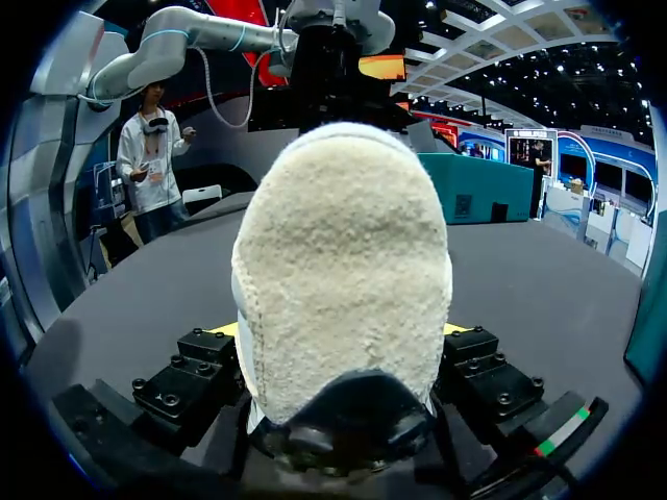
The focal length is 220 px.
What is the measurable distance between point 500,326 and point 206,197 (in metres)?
2.359

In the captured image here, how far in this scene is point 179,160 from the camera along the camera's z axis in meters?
2.205

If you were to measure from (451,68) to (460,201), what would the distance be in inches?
255.50

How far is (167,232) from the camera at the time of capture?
404 millimetres

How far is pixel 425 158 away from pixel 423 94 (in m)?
6.697

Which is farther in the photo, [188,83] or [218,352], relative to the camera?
[188,83]

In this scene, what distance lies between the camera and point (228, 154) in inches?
90.46

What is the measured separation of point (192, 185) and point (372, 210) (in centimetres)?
297.5

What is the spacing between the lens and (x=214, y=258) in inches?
10.91

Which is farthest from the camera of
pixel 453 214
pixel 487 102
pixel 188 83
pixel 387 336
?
pixel 487 102

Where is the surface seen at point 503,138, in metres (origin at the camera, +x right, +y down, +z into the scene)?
(5.508, -3.361, 5.080)

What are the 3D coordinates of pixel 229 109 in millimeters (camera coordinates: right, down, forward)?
(-1293, -1599, 2131)

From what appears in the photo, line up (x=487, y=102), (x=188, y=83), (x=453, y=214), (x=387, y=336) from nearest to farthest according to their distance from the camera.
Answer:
(x=387, y=336) < (x=453, y=214) < (x=188, y=83) < (x=487, y=102)

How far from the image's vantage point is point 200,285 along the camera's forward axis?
0.688 ft

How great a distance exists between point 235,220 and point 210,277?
273 millimetres

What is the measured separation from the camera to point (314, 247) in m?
0.055

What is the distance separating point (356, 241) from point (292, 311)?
0.024m

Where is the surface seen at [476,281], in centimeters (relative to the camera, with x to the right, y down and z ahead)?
(15.5, 4.5, 20.4)

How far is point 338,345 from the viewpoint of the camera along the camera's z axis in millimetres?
52

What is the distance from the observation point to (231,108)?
6.993ft

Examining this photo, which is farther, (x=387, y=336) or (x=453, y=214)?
(x=453, y=214)

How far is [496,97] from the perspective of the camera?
427.3 centimetres
